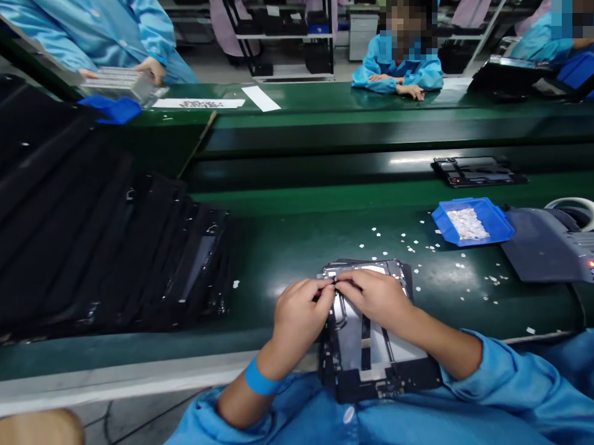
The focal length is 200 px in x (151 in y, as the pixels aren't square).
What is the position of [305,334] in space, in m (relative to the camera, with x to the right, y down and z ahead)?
(0.013, 0.198, 0.268)

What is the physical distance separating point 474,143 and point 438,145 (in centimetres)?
25.7

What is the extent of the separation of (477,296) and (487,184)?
0.422 metres

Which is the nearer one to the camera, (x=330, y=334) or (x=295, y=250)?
(x=330, y=334)

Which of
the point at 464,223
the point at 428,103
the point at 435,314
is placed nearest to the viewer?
the point at 435,314

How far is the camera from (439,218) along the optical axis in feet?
1.310

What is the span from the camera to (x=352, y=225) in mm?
463

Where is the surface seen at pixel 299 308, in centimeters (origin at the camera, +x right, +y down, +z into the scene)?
(0.5, 15.4, 27.4)

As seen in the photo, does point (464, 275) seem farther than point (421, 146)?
No

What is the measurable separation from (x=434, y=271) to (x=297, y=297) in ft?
0.965

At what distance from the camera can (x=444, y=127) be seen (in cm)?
80.6

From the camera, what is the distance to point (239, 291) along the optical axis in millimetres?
427

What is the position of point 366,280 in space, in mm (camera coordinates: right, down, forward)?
(100, 110, 267)

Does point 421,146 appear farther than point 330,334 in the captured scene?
Yes

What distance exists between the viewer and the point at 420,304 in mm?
332

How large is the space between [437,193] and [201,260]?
58.0cm

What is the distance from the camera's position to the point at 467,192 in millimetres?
456

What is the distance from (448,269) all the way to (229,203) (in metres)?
0.524

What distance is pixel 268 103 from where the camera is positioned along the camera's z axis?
0.876 m

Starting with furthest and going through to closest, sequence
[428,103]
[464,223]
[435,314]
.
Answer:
[428,103]
[464,223]
[435,314]

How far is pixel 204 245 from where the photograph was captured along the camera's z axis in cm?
37.3

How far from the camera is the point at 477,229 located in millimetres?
378

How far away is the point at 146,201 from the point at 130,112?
0.818 meters
